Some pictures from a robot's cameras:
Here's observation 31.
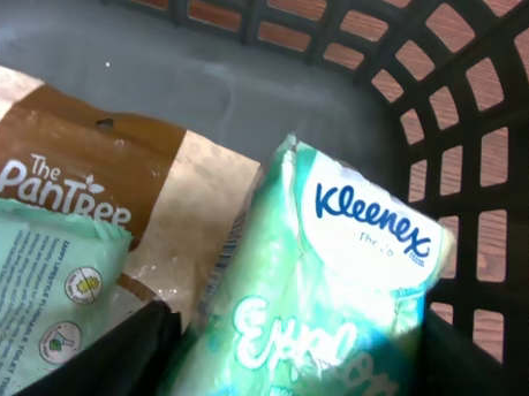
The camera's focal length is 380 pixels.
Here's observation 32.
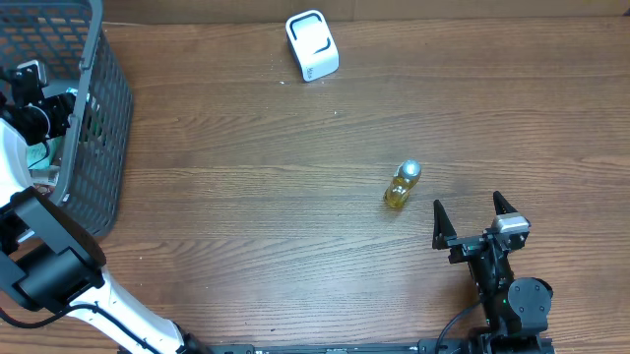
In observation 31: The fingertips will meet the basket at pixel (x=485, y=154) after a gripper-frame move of 8.3 centimetres to the right, 1.9 centimetres up and 6.9 centimetres forward.
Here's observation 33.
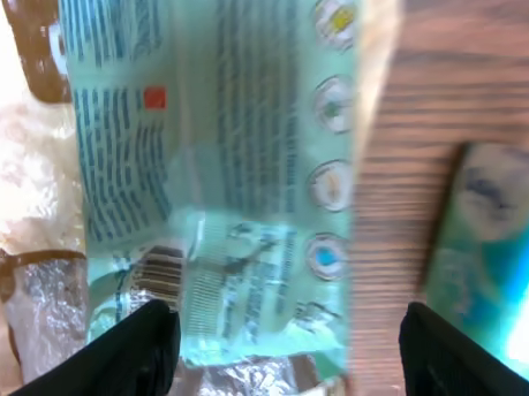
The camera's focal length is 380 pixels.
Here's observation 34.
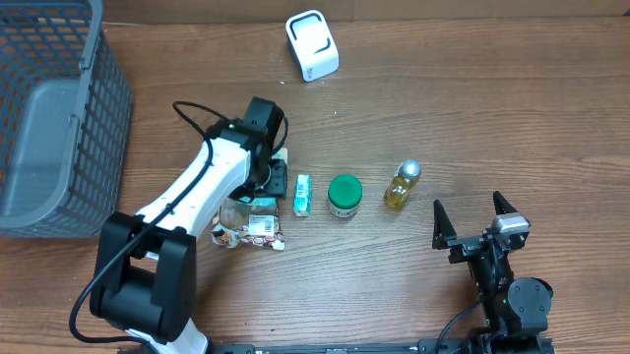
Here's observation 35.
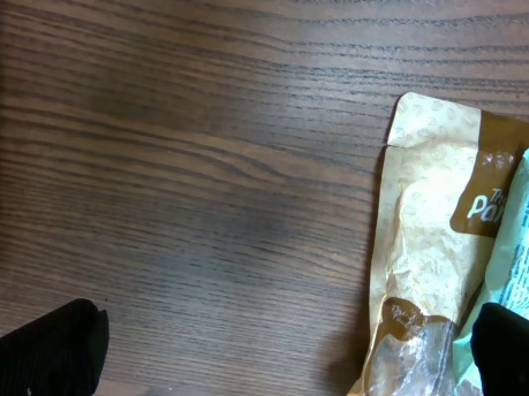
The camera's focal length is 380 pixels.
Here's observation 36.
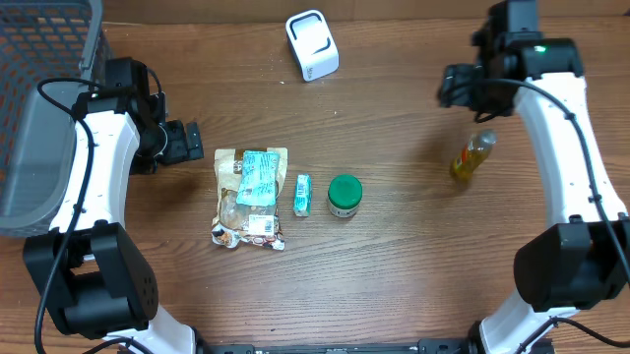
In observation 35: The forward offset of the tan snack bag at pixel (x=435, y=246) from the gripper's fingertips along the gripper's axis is 8.8 centimetres.
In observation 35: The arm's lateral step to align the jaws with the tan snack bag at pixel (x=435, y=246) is 8.0 centimetres to the right.
